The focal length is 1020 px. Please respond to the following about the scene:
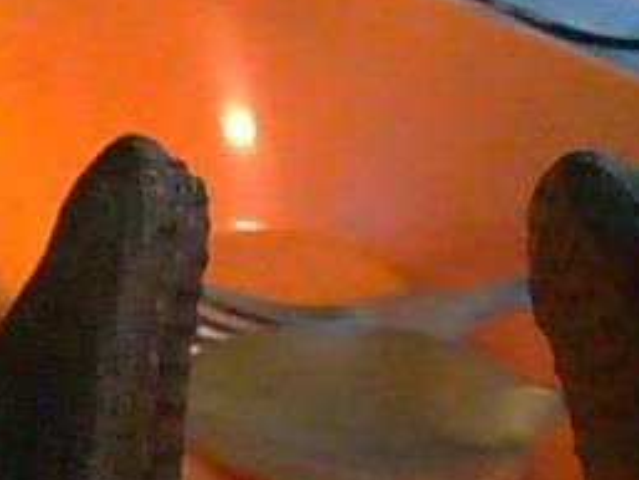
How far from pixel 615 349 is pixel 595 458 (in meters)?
0.01

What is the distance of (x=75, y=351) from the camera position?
70 mm

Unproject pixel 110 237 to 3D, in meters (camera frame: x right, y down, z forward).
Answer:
(-0.017, 0.000, 0.083)

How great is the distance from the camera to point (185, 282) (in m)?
0.09

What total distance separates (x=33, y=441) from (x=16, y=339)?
0.01 meters

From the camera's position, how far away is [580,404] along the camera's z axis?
0.09m

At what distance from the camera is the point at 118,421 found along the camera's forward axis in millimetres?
67

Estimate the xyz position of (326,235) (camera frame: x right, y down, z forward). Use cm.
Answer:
(0.2, -0.1, 24.6)

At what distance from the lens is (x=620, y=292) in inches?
3.27

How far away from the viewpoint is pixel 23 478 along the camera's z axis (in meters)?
0.06

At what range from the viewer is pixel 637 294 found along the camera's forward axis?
0.08 meters

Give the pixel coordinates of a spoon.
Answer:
(336, 411)

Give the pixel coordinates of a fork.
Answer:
(249, 314)

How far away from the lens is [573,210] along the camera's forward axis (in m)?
0.10
